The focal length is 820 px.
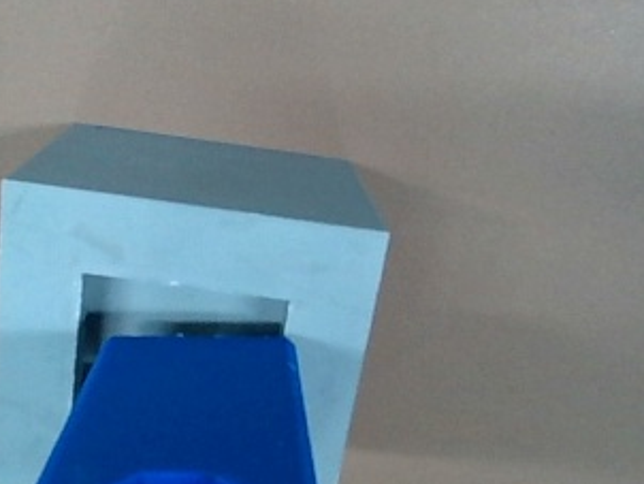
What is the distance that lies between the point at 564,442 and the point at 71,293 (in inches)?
7.79

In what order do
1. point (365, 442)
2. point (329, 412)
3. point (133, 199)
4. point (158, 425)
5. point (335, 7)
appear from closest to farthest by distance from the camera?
point (158, 425), point (133, 199), point (329, 412), point (335, 7), point (365, 442)

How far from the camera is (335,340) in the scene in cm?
19.9

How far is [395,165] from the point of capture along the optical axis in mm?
269

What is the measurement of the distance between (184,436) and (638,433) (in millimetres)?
217

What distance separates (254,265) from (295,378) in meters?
0.030

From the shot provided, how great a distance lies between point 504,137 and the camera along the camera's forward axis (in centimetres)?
27.0

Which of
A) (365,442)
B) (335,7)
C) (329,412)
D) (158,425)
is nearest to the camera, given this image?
(158,425)

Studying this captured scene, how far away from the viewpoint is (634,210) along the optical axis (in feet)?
0.923

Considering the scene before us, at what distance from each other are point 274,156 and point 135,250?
2.98 inches

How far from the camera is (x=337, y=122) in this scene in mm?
263

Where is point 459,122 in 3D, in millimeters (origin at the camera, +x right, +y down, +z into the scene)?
(43, -38, 267)

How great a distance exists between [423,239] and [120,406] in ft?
0.481

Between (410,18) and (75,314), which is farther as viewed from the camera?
(410,18)

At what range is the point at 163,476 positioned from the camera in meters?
0.133

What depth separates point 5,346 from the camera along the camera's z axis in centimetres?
19.2

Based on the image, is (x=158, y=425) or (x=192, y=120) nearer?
(x=158, y=425)

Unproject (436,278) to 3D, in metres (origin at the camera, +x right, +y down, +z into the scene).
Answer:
(0.038, 0.012, 0.282)

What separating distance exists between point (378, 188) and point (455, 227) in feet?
0.096

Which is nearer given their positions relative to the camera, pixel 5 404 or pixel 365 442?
pixel 5 404

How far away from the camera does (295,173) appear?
23.6 cm

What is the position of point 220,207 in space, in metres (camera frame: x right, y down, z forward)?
(-0.023, -0.008, 0.187)

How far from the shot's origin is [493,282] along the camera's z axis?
28.5 centimetres
